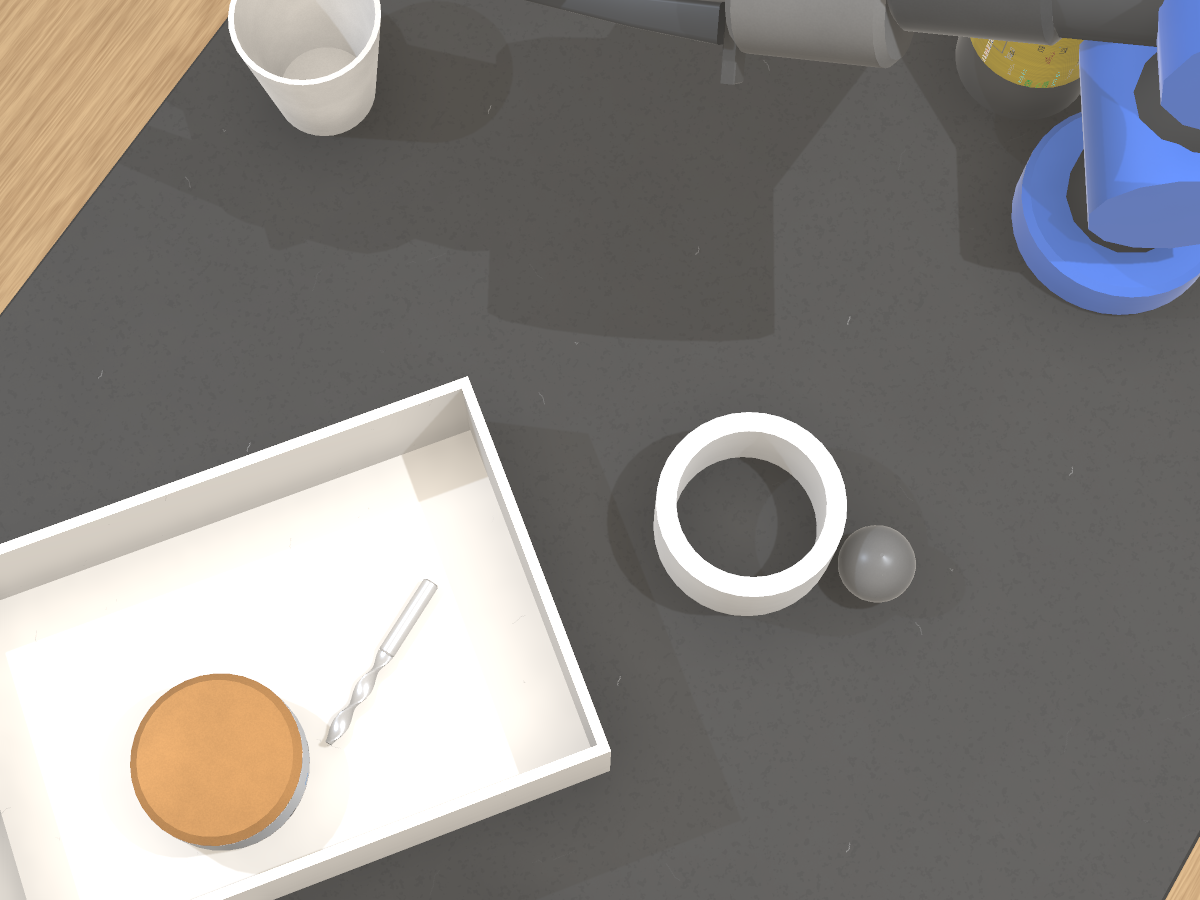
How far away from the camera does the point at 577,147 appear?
3.671 feet

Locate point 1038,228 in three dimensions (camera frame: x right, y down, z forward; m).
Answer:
(0.233, -0.118, 1.069)

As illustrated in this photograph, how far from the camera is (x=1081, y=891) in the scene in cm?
100.7

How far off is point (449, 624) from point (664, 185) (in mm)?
273

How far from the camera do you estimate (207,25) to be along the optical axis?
2038 mm

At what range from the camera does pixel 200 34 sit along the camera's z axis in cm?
203.6

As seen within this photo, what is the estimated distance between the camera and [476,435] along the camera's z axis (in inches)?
40.37

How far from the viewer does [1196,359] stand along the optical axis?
3.560 ft

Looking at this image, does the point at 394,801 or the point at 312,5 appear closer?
the point at 394,801

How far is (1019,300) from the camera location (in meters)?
1.094

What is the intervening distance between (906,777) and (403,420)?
314 mm

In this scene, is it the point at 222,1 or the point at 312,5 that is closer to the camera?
the point at 312,5

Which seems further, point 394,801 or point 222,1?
point 222,1

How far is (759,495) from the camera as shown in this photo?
106.4 centimetres

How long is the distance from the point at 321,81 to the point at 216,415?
0.187m

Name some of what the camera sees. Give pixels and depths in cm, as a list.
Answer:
- ball [876, 563]: 101.3 cm

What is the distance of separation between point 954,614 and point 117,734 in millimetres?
436

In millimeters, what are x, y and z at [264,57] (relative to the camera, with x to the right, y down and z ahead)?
(-183, -214, 1095)
